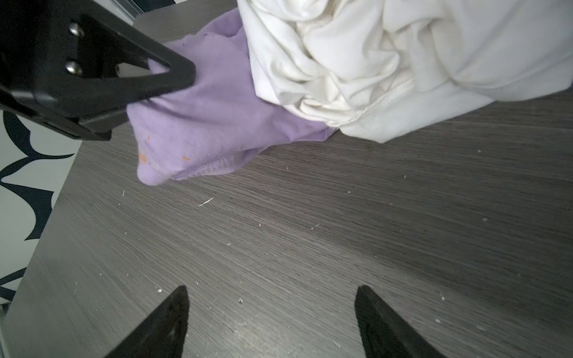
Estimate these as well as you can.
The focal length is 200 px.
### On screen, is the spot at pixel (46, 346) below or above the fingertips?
Below.

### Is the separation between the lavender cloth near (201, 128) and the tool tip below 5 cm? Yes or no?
No.

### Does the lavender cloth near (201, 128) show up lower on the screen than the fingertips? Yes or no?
No.

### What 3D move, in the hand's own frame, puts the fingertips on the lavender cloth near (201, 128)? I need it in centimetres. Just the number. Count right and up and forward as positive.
(-4.7, 5.6, 7.1)

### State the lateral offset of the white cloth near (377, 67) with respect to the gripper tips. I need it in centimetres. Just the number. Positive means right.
6.8

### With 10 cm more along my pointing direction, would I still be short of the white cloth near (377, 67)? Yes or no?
No.

